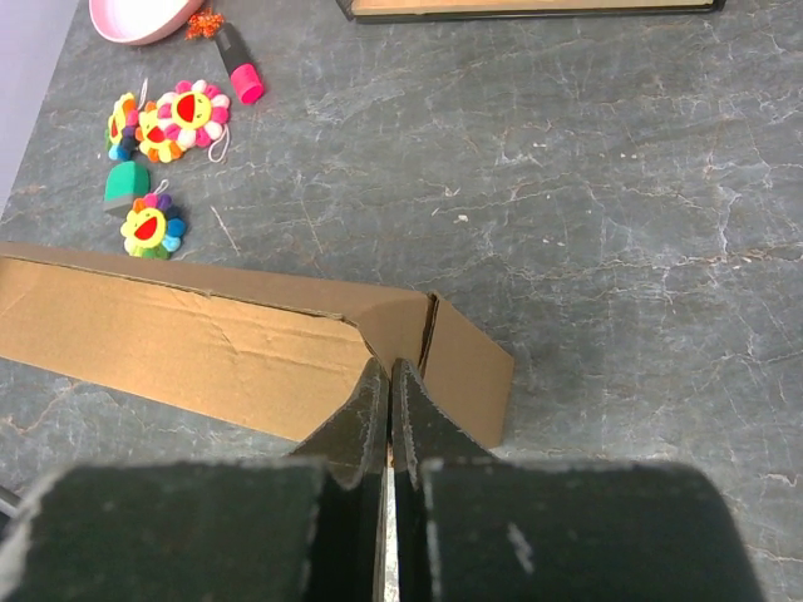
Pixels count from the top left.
**Question:** What side-to-side motion aligns the claw with the cardboard near (266, 351)? I need it in metres. Positive means right.
**Answer:** -0.049

**Question:** How far must I push the gripper forward so the fingertips line up with the cardboard near (266, 351)? I need it in metres.
**Answer:** 0.027

